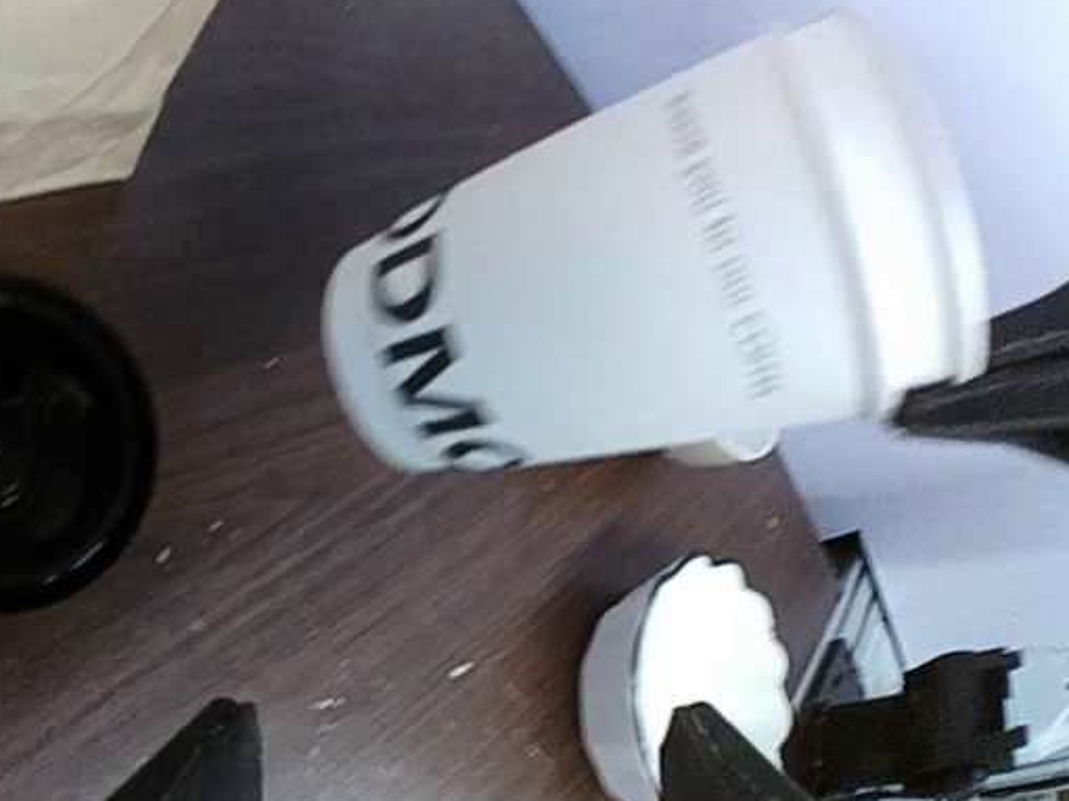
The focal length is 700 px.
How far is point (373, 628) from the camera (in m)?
0.25
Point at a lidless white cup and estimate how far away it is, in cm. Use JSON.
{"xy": [741, 252], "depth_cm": 10.7}
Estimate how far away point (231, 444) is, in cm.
24.2
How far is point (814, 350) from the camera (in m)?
0.11
